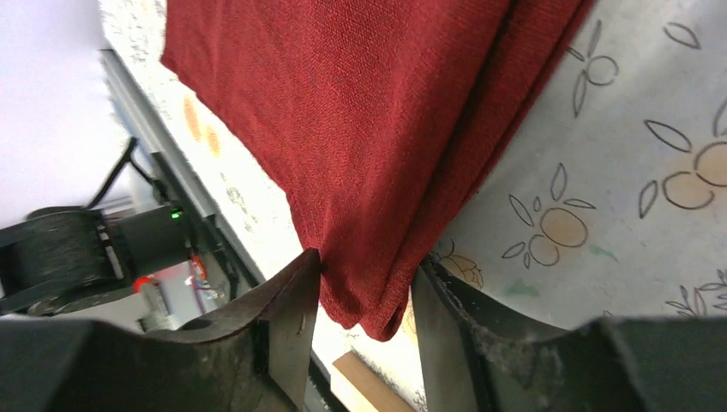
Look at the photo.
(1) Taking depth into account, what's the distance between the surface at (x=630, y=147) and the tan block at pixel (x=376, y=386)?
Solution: approximately 169 mm
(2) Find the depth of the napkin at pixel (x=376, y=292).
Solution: approximately 138 mm
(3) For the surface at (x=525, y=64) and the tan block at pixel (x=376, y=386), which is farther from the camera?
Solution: the tan block at pixel (x=376, y=386)
